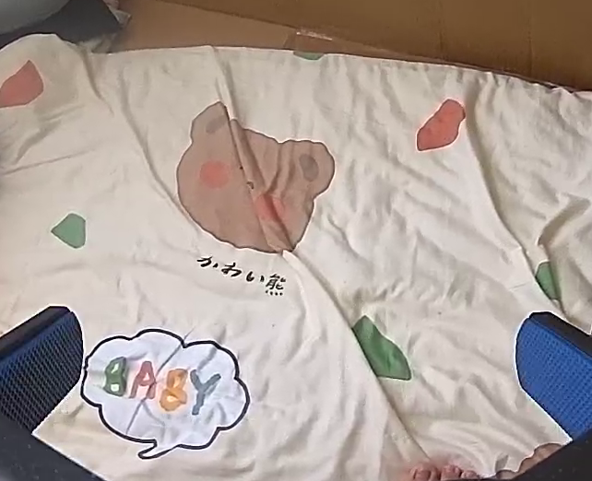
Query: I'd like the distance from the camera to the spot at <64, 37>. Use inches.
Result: 37.3 inches
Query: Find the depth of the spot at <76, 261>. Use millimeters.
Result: 769 millimeters
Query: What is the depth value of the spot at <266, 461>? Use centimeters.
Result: 61.0 centimeters
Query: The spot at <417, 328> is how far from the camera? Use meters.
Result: 0.659 meters
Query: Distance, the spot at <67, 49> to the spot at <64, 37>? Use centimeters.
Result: 4.9 centimeters
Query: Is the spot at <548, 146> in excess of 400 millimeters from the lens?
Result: yes
